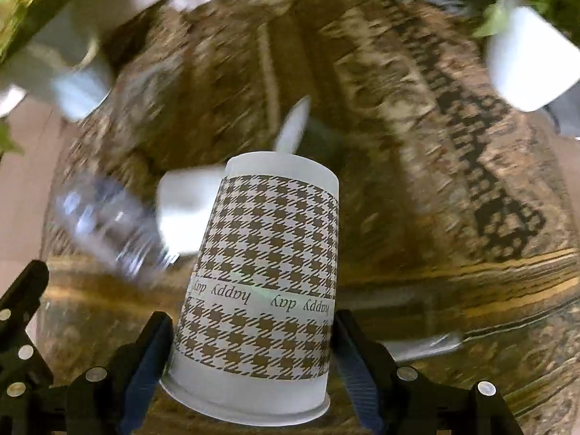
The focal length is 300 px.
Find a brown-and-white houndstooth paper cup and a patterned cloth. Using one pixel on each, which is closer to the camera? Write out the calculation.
Brown-and-white houndstooth paper cup: at (263, 289), depth ≈ 9.1 cm
Patterned cloth: at (413, 126), depth ≈ 25.8 cm
Depths: 9.1 < 25.8
Answer: brown-and-white houndstooth paper cup
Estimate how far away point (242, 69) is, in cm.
31.5
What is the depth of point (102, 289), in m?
0.275
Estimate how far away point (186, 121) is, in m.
0.308
